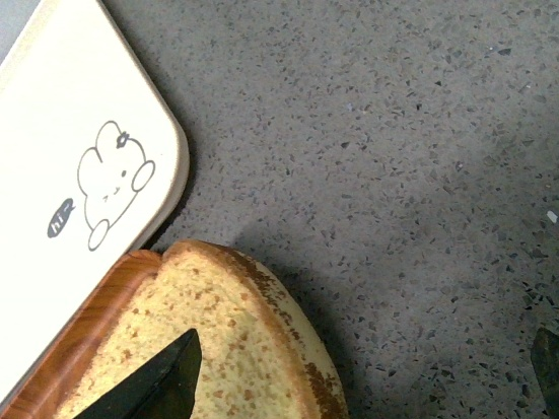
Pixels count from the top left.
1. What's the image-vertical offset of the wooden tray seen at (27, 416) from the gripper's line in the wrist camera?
Down by 128 mm.
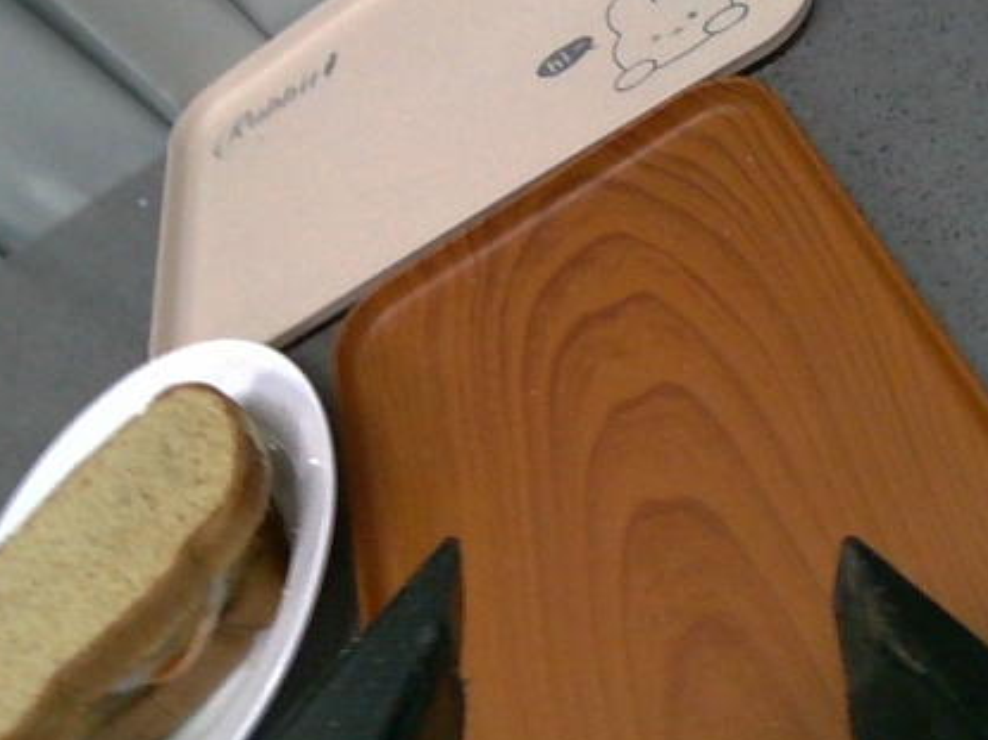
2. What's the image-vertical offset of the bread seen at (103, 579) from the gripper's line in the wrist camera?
Down by 169 mm.
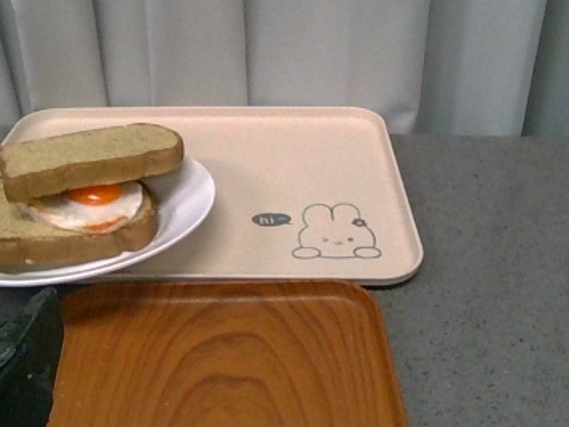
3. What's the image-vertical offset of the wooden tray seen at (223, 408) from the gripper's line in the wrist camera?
Down by 240 mm.
